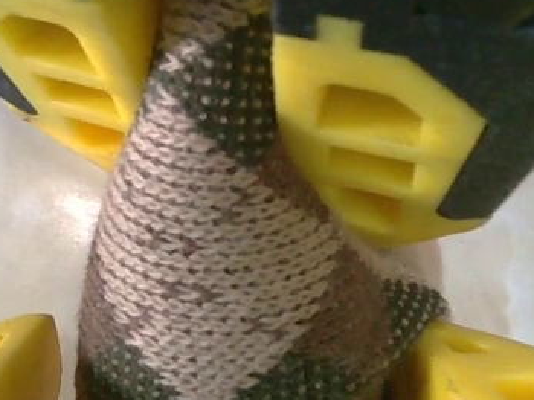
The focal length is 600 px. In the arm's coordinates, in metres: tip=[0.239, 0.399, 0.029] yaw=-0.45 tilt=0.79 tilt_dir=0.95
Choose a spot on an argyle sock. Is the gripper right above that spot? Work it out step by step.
Argyle sock: pixel (244, 333)
Going straight down, the gripper lands at: (227, 344)
Gap right in the picture: about -0.002 m
Gap up in the picture: about 0.002 m
Picture right, in the arm's axes = (cos(yaw), sin(yaw)) = (cos(-0.45), sin(-0.45)) = (0.900, -0.435)
Picture up, in the arm's axes = (-sin(yaw), cos(yaw)) = (0.435, 0.900)
Move = gap right * picture right + gap up * picture up = -0.002 * (0.900, -0.435) + 0.002 * (0.435, 0.900) = (-0.001, 0.003) m
New position = tip + move = (0.239, 0.399) + (-0.001, 0.003) = (0.238, 0.402) m
Distance to move = sqrt((-0.001)^2 + 0.003^2) = 0.003 m
Lined up (within 0.02 m)? 0.003 < 0.02, so yes
